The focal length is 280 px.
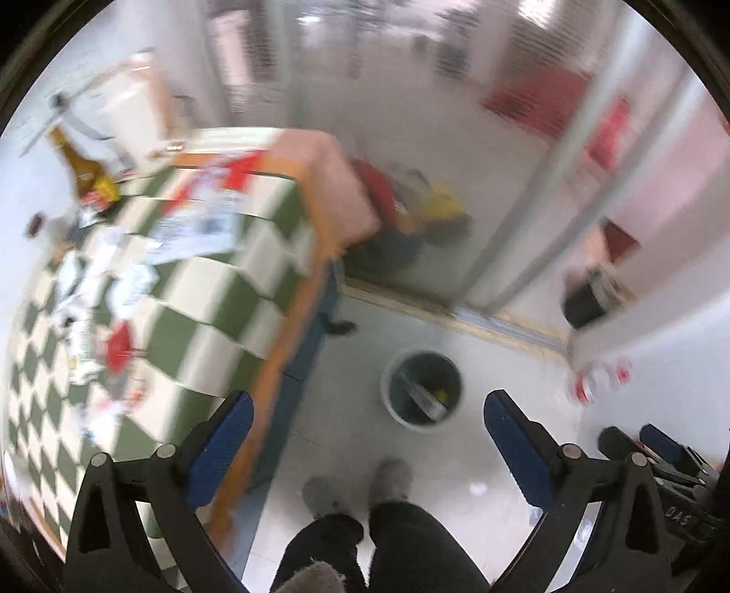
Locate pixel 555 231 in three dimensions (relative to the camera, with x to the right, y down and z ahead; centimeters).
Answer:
(47.4, -19.1, 56.6)

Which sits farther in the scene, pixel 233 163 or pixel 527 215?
pixel 527 215

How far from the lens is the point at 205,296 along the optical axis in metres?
0.28

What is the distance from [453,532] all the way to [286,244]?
1.14 m

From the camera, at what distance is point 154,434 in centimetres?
22.0

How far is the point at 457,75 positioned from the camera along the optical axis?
31.9 centimetres

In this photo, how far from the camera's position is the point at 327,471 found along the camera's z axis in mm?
872

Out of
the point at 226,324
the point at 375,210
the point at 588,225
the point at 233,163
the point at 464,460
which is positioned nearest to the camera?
the point at 226,324

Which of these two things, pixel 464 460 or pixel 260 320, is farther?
pixel 464 460

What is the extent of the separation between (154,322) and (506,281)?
0.94 m

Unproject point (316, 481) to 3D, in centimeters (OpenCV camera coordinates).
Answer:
(-18.1, 62.6, 85.5)

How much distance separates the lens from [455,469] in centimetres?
88.8

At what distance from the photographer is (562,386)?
39.43 inches

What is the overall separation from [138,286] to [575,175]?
0.78 meters

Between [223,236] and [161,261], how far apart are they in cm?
10.6

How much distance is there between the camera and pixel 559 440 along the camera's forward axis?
2.999ft

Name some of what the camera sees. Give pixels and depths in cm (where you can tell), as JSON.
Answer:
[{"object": "green-and-white checked cloth", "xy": [191, 302], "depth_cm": 27.6}, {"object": "red scrap", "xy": [121, 350]}, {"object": "round grey waste bin", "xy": [387, 388], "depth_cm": 75.9}]

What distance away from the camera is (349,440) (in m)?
0.92
